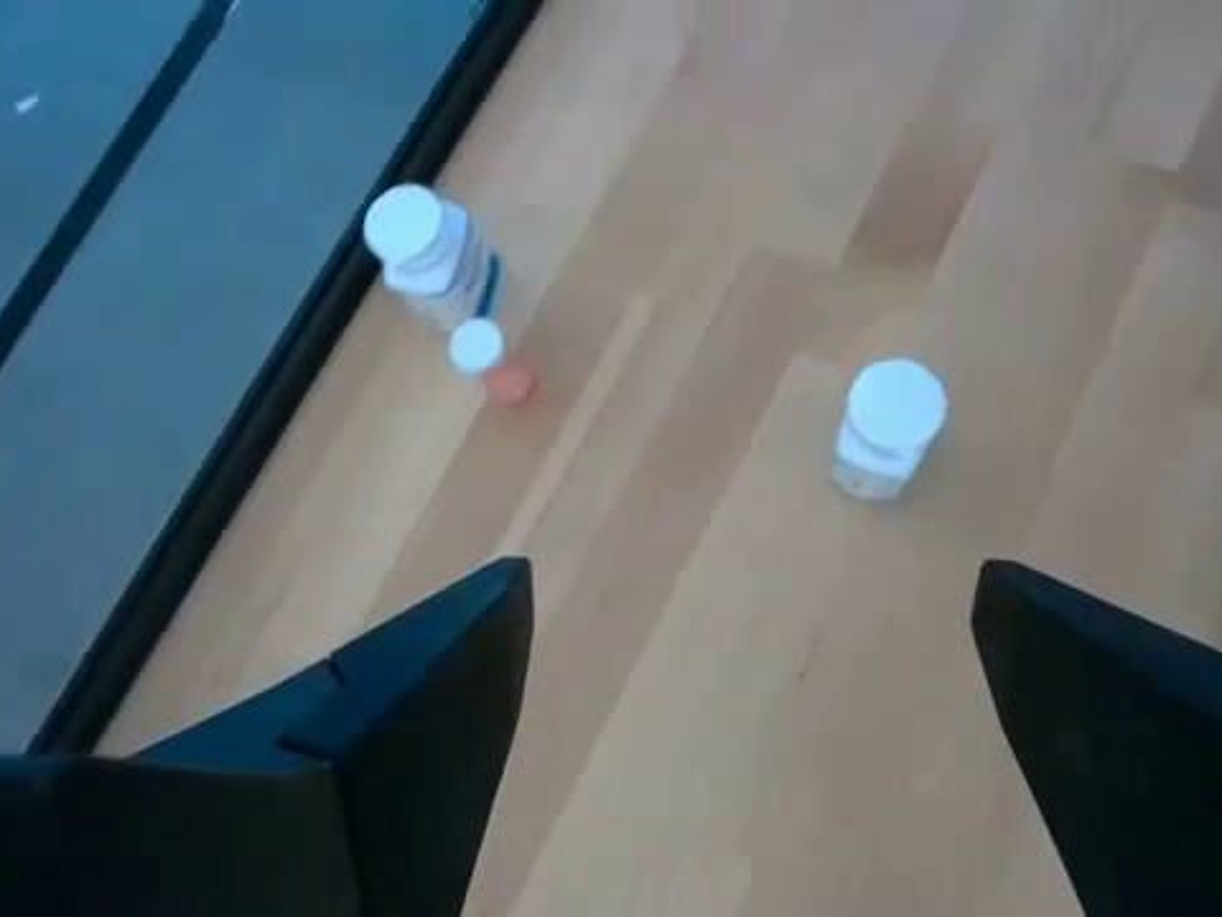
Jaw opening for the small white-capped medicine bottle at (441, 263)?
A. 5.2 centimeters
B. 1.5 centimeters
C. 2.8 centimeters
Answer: A
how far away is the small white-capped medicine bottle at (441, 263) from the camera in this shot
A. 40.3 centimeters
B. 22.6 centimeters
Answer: A
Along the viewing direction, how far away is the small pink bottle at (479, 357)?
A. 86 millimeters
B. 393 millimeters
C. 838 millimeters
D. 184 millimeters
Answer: B
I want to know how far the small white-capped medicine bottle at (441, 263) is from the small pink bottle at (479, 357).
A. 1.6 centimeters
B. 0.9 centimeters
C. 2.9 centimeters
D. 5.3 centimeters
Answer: D
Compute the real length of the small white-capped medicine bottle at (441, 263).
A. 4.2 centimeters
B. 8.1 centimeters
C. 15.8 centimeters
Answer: B
